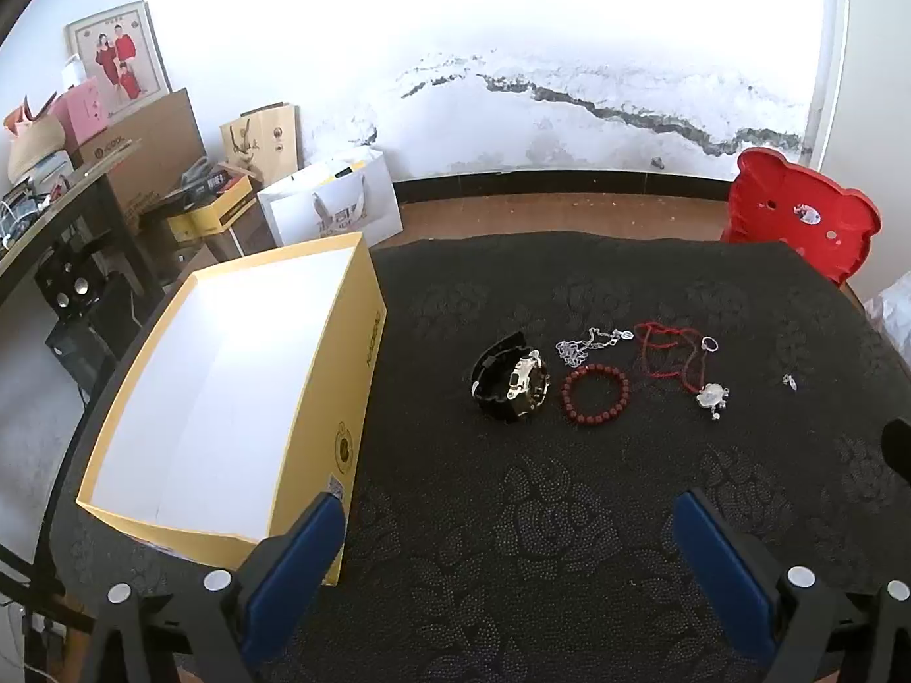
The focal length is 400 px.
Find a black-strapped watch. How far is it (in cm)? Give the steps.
Location: (509, 377)
Endpoints: (480, 406), (539, 356)
Size in the image = √((539 − 480)² + (406 − 356)²) = 77 px
True size ≈ 6.5 cm
Distance from the camera = focal length × true size / size in the image = 400 × 6.5 / 77 = 33.8 cm
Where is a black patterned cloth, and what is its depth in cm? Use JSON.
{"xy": [516, 594], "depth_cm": 25.5}
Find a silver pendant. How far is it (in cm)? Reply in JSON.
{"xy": [714, 394], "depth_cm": 34.3}
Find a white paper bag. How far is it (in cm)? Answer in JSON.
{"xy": [348, 192], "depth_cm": 114.5}
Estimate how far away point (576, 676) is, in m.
0.213
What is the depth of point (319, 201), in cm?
110.3
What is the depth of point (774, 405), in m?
0.340
